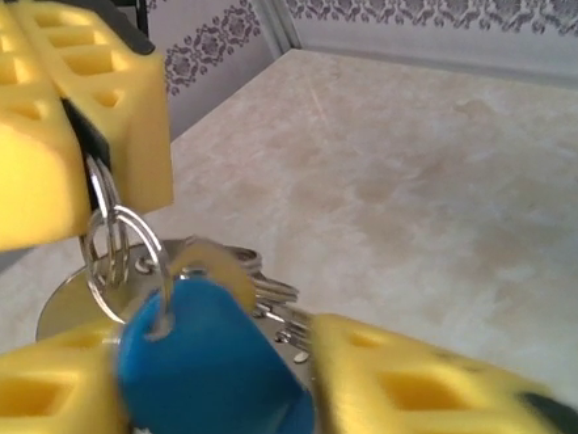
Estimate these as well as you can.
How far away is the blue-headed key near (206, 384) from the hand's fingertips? 1.5 cm.
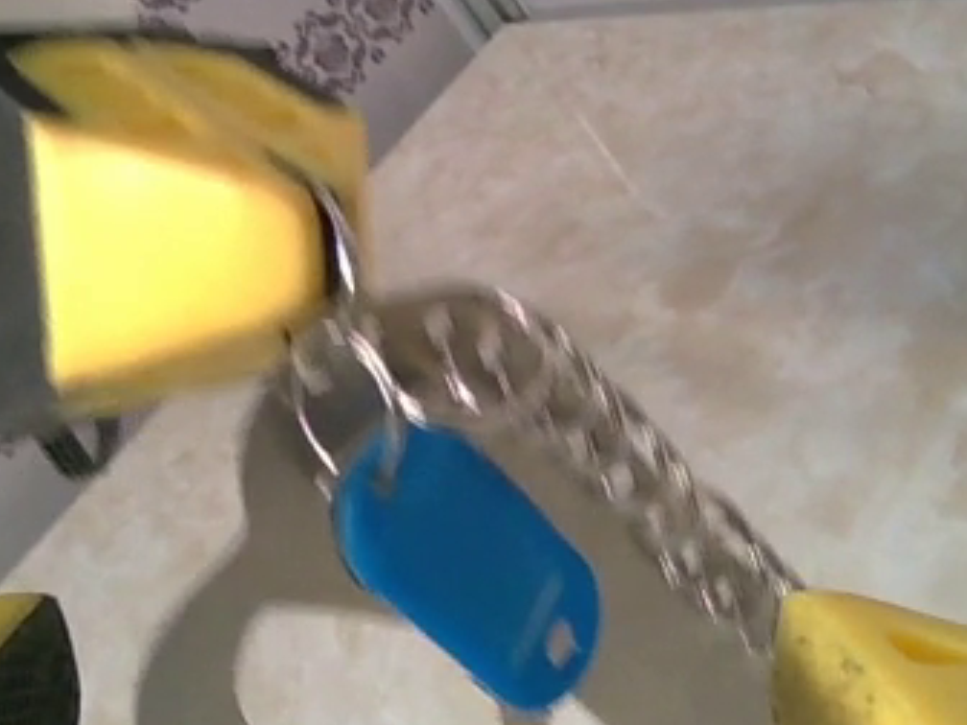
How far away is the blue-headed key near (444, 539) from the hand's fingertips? 4.0 cm.
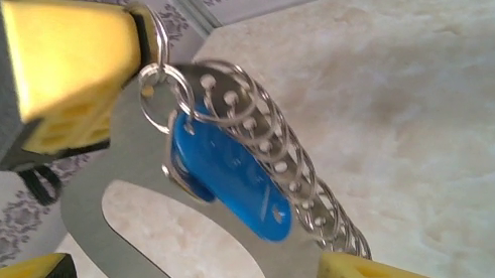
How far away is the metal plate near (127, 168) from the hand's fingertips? 4.0 cm.
